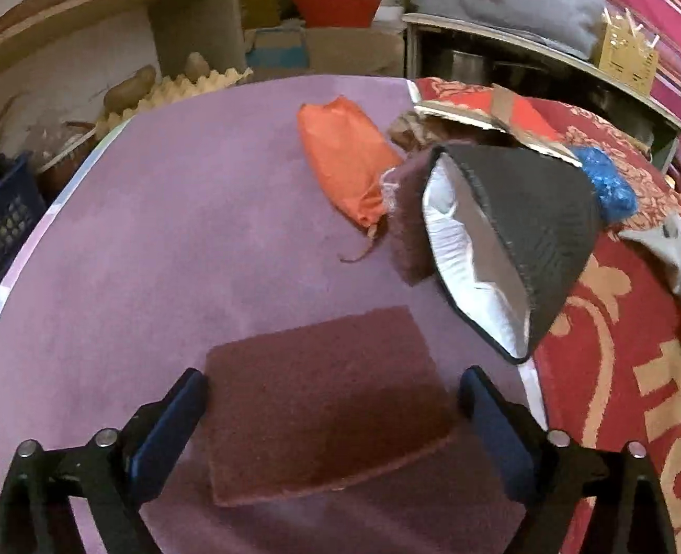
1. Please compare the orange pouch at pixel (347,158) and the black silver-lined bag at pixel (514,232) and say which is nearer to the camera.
black silver-lined bag
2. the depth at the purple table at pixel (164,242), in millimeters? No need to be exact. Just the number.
170
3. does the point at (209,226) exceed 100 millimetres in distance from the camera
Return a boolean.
true
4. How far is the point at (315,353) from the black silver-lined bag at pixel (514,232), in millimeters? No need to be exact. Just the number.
82
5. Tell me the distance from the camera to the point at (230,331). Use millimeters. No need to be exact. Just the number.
133
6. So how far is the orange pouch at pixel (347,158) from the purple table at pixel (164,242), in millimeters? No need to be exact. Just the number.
129
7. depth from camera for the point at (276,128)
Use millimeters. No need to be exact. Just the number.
251
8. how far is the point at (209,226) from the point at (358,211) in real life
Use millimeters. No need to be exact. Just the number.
86
